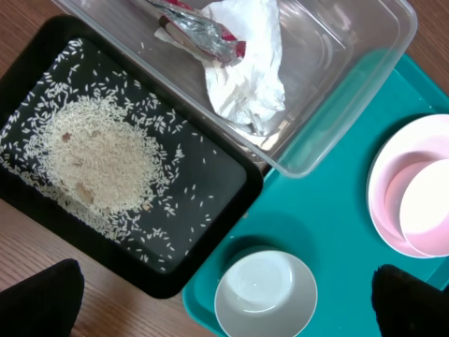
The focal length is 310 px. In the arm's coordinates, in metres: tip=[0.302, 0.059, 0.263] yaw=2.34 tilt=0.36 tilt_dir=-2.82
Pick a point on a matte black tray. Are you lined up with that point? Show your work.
Matte black tray: at (212, 173)
Going straight down, the gripper lands at: (192, 168)
Error right in the picture ≈ 0.023 m
Error up in the picture ≈ -0.006 m
Picture right, in the arm's axes = (cos(yaw), sin(yaw)) = (cos(2.34), sin(2.34)) = (-0.696, 0.718)
Picture up, in the arm's axes = (-sin(yaw), cos(yaw)) = (-0.718, -0.696)
Move = error right · picture right + error up · picture up = 0.023 · (-0.696, 0.718) + (-0.006) · (-0.718, -0.696) = (-0.012, 0.021) m
Target = tip + move = (0.302, 0.059) + (-0.012, 0.021) = (0.290, 0.080) m
Distance to move = √((-0.012)² + 0.021²) = 0.024 m
Lined up (within 0.02 m)? 0.024 ≥ 0.02, so no
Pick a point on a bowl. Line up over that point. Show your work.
Bowl: at (267, 291)
Going straight down, the gripper lands at: (192, 168)
Error right in the picture ≈ 0.093 m
Error up in the picture ≈ -0.160 m
Picture right, in the arm's axes = (cos(yaw), sin(yaw)) = (cos(2.34), sin(2.34)) = (-0.696, 0.718)
Picture up, in the arm's axes = (-sin(yaw), cos(yaw)) = (-0.718, -0.696)
Move = error right · picture right + error up · picture up = 0.093 · (-0.696, 0.718) + (-0.160) · (-0.718, -0.696) = (0.050, 0.178) m
Target = tip + move = (0.302, 0.059) + (0.050, 0.178) = (0.352, 0.237) m
Distance to move = √(0.050² + 0.178²) = 0.185 m
Lined up before moving (within 0.02 m)? 0.185 ≥ 0.02, so no
